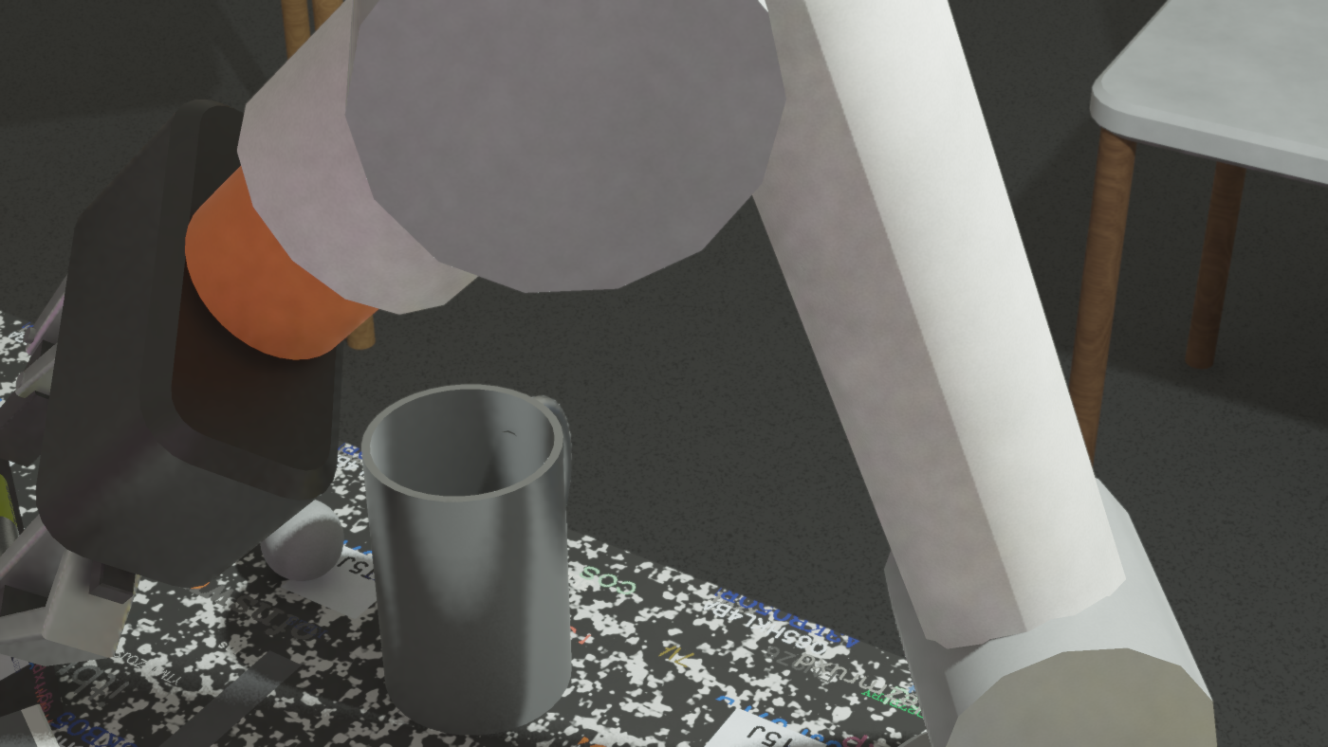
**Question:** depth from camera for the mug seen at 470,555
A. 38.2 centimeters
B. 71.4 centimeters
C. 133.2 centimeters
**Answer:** B

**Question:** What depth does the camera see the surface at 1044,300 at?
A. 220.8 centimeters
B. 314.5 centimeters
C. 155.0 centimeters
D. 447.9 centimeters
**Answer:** A

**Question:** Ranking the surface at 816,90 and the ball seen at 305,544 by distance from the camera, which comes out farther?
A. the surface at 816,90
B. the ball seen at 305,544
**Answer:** B

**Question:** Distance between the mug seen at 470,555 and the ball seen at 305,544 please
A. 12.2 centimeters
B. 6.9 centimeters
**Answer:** A

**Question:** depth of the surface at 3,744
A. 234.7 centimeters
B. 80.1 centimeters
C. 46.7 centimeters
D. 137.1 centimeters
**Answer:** C

